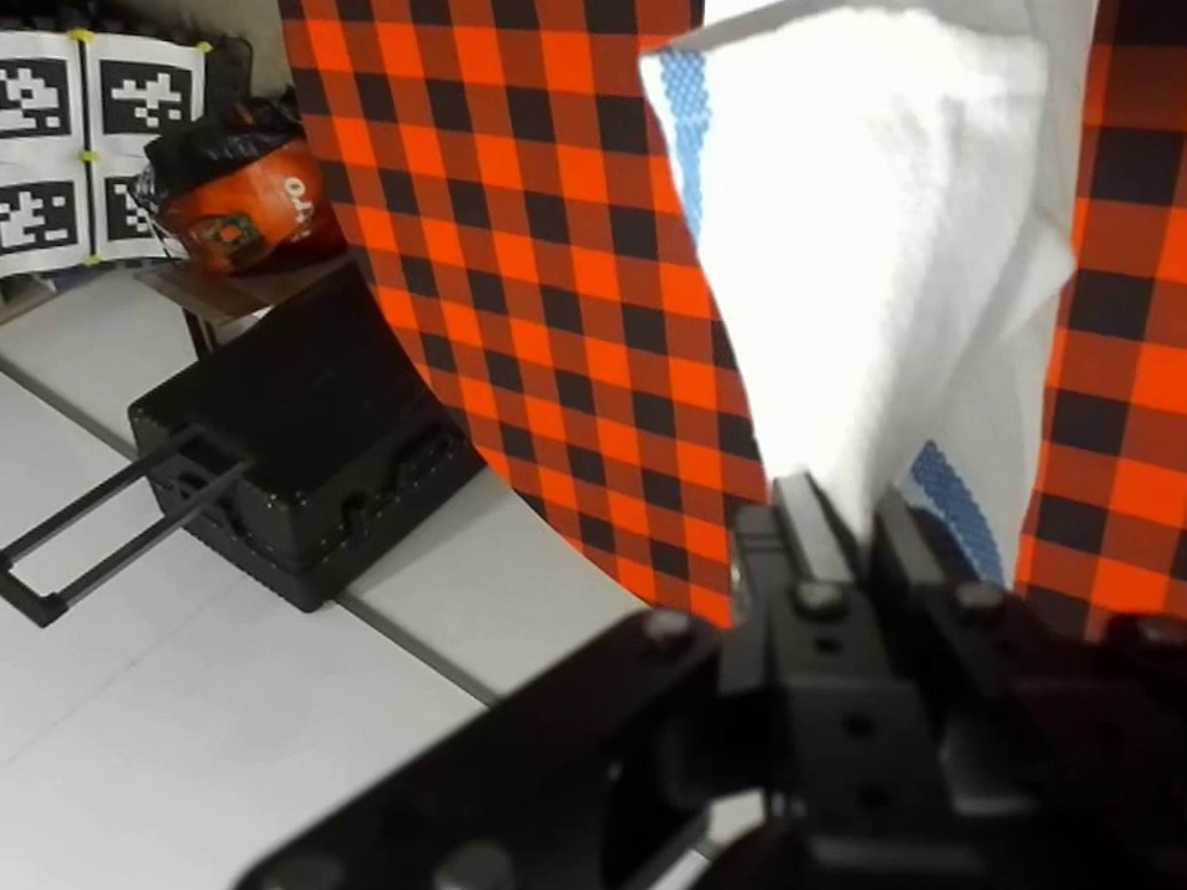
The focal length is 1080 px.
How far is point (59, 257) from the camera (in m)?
2.183
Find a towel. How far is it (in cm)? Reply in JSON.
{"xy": [866, 162], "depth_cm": 16.6}
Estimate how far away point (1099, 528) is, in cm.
68.8
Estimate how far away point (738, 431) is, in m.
0.837
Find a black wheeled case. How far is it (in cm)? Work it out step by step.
Location: (304, 442)
Endpoints: (149, 393), (285, 599)
Size in the image = sqrt((285 - 149)^2 + (599 - 393)^2) = 247 px
True size: about 41.7 cm
Distance = focal length * true size / size in the image = 1080 * 41.7 / 247 = 182.3 cm
